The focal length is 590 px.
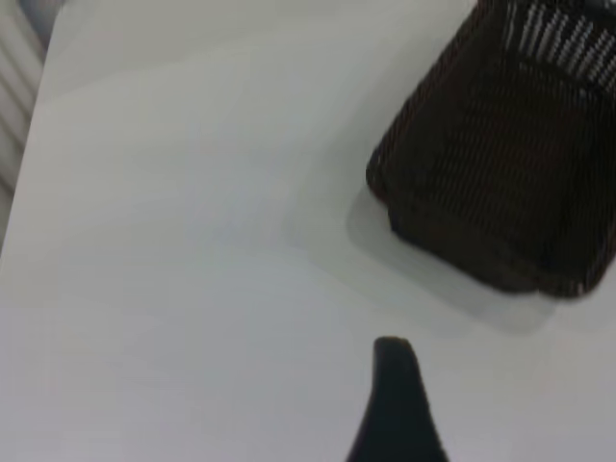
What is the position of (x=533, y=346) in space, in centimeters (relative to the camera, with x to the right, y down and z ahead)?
(18.7, 9.2, 50.6)

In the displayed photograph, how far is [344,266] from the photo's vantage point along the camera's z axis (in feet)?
1.77

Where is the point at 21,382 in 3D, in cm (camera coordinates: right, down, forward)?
(-24.4, 12.1, 49.7)

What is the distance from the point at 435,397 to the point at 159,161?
1.135 feet

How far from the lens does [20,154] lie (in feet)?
2.06

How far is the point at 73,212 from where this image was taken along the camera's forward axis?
56.8cm

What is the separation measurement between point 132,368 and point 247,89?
12.18 inches

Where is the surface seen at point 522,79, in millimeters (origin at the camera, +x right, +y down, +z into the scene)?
(216, -165, 618)

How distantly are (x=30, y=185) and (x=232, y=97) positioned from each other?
21.9cm

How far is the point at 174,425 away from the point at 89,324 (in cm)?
11.9

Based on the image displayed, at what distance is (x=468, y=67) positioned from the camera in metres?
0.55

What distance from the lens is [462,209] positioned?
0.55 metres

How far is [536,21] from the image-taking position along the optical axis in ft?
1.93

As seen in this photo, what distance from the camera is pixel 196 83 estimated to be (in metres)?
0.64

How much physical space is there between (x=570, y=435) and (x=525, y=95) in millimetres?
332

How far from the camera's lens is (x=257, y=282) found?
53.4cm

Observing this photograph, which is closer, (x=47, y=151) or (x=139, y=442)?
(x=139, y=442)

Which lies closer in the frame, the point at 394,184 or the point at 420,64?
the point at 394,184

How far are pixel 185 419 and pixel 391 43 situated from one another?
0.45 m

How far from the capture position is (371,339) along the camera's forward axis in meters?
0.51
